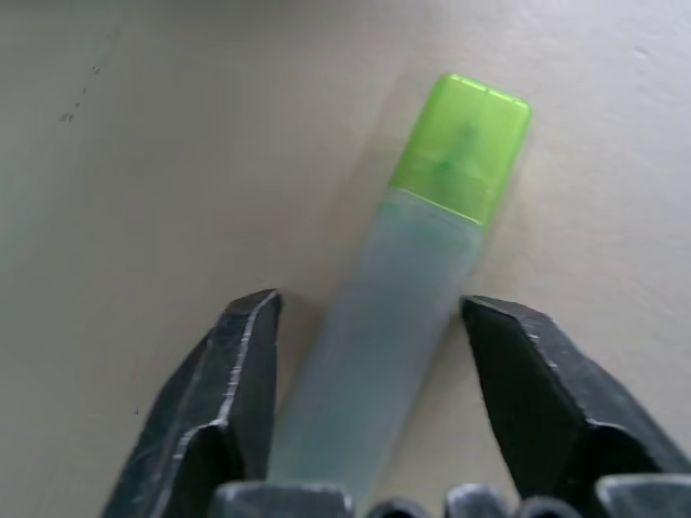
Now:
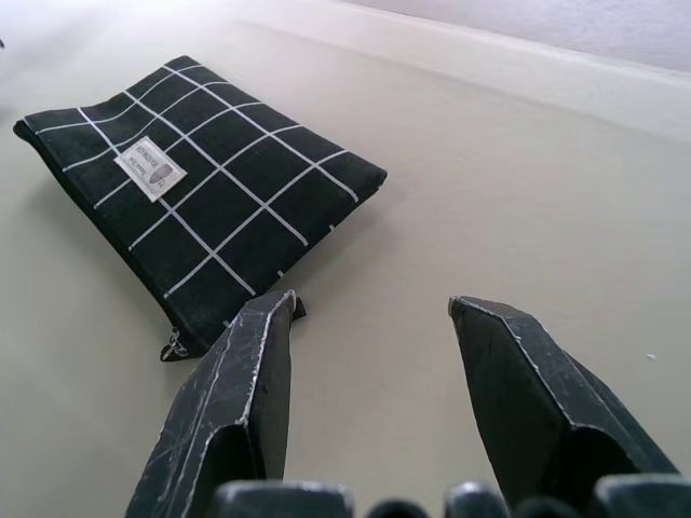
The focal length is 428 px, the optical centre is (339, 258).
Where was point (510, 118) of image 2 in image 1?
out of view
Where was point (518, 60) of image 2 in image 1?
out of view
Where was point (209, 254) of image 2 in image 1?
moved
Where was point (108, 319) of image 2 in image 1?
out of view
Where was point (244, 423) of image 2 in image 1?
on the gripper
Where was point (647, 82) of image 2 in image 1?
out of view
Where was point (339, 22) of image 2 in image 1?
out of view
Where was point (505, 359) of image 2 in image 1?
on the gripper
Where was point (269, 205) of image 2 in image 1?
moved
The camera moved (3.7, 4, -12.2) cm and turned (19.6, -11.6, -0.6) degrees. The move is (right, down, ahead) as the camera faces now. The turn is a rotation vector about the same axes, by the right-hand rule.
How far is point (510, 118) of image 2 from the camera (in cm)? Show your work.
In image 1: out of view, so can't triangulate
Estimated depth ≈ 24.1 cm
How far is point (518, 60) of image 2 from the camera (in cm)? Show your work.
In image 1: out of view, so can't triangulate
Estimated depth ≈ 26.6 cm
